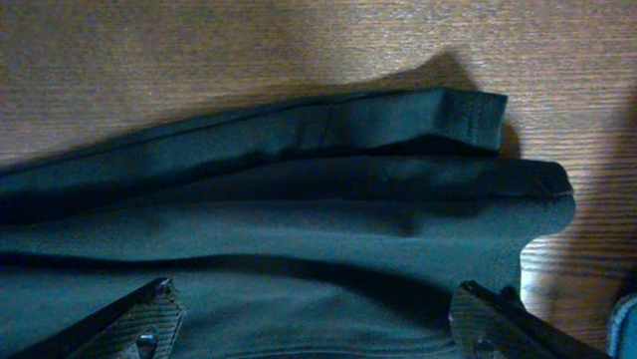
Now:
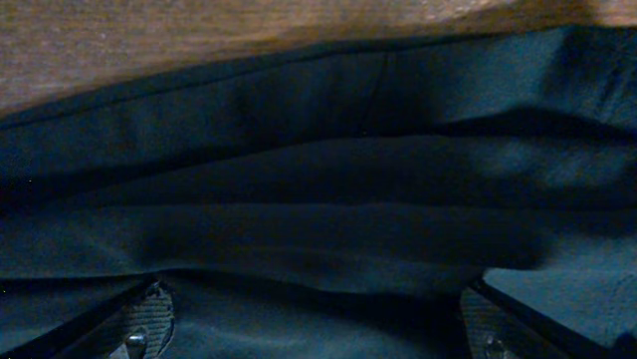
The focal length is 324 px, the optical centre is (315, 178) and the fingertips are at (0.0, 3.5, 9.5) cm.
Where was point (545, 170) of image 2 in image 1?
[432, 176]
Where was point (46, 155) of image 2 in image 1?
[113, 172]
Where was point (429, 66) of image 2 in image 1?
[360, 112]
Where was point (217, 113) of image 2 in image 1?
[223, 144]
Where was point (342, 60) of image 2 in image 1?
[303, 110]
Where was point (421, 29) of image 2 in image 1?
[358, 85]
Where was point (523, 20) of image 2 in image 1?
[423, 79]
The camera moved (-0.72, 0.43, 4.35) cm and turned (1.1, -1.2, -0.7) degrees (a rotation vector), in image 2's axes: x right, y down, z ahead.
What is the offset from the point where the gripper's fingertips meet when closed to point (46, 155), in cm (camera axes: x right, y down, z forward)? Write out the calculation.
In image 1: (113, 172)
Lens distortion: small
Corrected for the turn = (113, 172) rotated by (-1.1, 1.2, 0.7) degrees = (122, 176)
Parallax in x = 122 − 46 = 76 px
Pixels from centre = 122 − 315 = -193 px
Depth = (focal length × move right − pixels from centre × move ahead) ÷ parallax = (324 × (-0.72) − (-193) × 4.35) ÷ 76 = (-233.28 − (-839.55)) ÷ 76 = 606.27 ÷ 76 = 8.0 cm
Right of the camera = (x − centre x) × depth ÷ focal length = (46 − 315) × 8.0 ÷ 324 = -6.6 cm
Down from the camera = (y − centre y) × depth ÷ focal length = (155 − 178) × 8.0 ÷ 324 = -0.6 cm
From the fingertips = (right, down, depth) − fingertips = (-6.6, -0.6, 8.0) − (0.0, 3.5, 9.5) = (-6.6, -4.1, -1.5) cm
Between the fingers? no
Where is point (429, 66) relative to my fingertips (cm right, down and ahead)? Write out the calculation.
In image 1: (360, 112)
Lens distortion: small
Corrected for the turn = (360, 112) rotated by (-1.1, 1.2, 0.7) degrees = (368, 119)
Parallax in x = 368 − 429 = -61 px
Pixels from centre = 368 − 315 = 53 px
Depth = (focal length × move right − pixels from centre × move ahead) ÷ parallax = (324 × (-0.72) − 53 × 4.35) ÷ (-61) = (-233.28 − 230.55) ÷ (-61) = -463.83 ÷ (-61) = 7.6 cm
Right of the camera = (x − centre x) × depth ÷ focal length = (429 − 315) × 7.6 ÷ 324 = 2.7 cm
Down from the camera = (y − centre y) × depth ÷ focal length = (66 − 178) × 7.6 ÷ 324 = -2.6 cm
From the fingertips = (right, down, depth) − fingertips = (2.7, -2.6, 7.6) − (0.0, 3.5, 9.5) = (2.7, -6.1, -1.9) cm
Between the fingers? no
